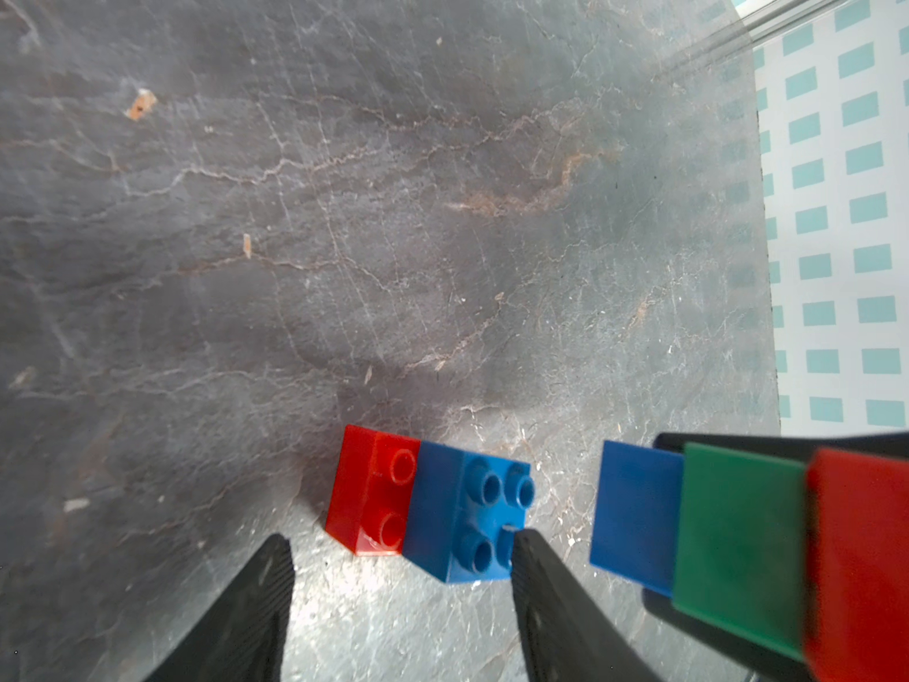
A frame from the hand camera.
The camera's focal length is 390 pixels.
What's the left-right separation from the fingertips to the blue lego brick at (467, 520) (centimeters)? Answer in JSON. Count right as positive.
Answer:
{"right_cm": 1.9}
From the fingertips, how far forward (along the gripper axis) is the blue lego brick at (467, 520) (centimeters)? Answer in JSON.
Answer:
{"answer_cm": 1.0}
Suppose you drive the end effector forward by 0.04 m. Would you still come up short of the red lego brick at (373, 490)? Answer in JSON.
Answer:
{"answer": false}
